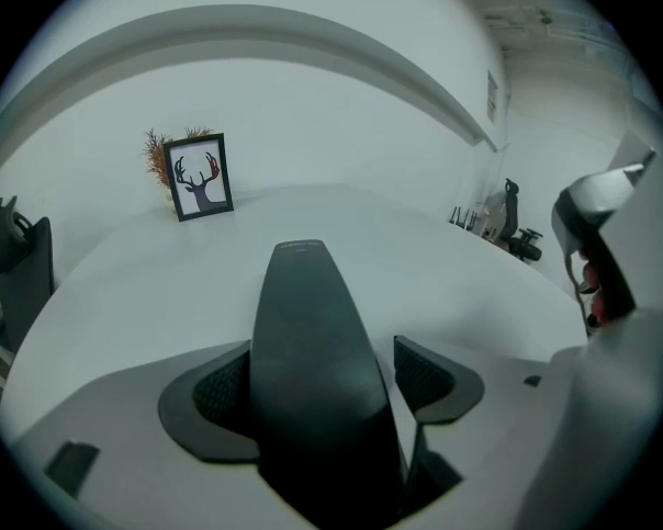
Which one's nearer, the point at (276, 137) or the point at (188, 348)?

the point at (188, 348)

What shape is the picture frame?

It's a rectangle, taller than it is wide.

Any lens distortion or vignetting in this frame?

Yes, it has strong fisheye curvature and the corners go black.

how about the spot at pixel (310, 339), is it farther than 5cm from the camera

yes

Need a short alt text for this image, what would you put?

Fisheye view past a dark gripper toward a white table with a framed deer picture on it.

